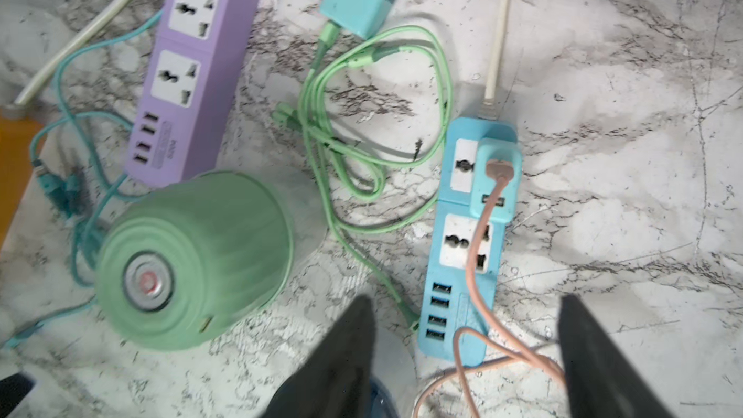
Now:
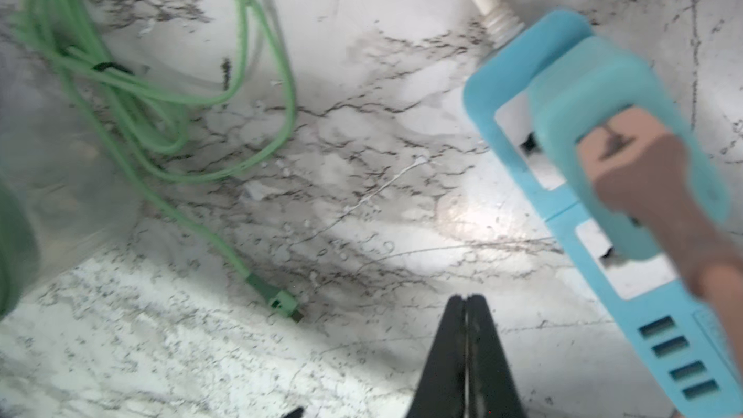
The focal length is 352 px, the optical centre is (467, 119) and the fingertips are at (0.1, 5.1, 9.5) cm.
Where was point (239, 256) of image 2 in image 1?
[393, 284]
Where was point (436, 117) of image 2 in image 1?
[556, 180]
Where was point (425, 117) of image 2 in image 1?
[549, 179]
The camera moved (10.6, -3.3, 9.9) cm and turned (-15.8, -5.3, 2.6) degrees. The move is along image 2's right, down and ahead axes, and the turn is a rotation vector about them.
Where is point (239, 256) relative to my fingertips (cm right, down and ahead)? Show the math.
Match in image 1: (393, 284)
Lens distortion: small
Corrected for the turn = (393, 284) rotated by (15.8, 5.3, -2.6) degrees = (436, 177)
Disparity in x = 436 - 239 = 197 px
Pixels from centre = 436 - 467 = -31 px
Depth = (focal length · move right - pixels from centre · move ahead) / disparity = (352 · 10.6 - (-31) · 9.9) / 197 = (3731.2 - (-306.9)) / 197 = 4038.1 / 197 = 20.5 cm
Right of the camera ≈ -13.2 cm
Down from the camera ≈ 7.5 cm
From the fingertips = (right, down, depth) - fingertips = (-13.2, 7.5, 20.5) - (0.1, 5.1, 9.5) = (-13.3, 2.4, 11.0) cm
Between the fingers? no
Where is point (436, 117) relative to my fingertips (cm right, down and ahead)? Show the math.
Match in image 1: (556, 180)
Lens distortion: small
Corrected for the turn = (556, 180) rotated by (15.8, 5.3, -2.6) degrees = (591, 78)
Disparity in x = 591 - 436 = 155 px
Pixels from centre = 591 - 467 = 124 px
Depth = (focal length · move right - pixels from centre · move ahead) / disparity = (352 · 10.6 - 124 · 9.9) / 155 = (3731.2 - 1227.6) / 155 = 2503.6 / 155 = 16.2 cm
Right of the camera = (x - centre x) · depth / focal length = (436 - 467) · 16.2 / 352 = -1.4 cm
Down from the camera = (y - centre y) · depth / focal length = (117 - 119) · 16.2 / 352 = -0.1 cm
From the fingertips = (right, down, depth) - fingertips = (-1.4, -0.1, 16.2) - (0.1, 5.1, 9.5) = (-1.5, -5.2, 6.7) cm
Between the fingers? no
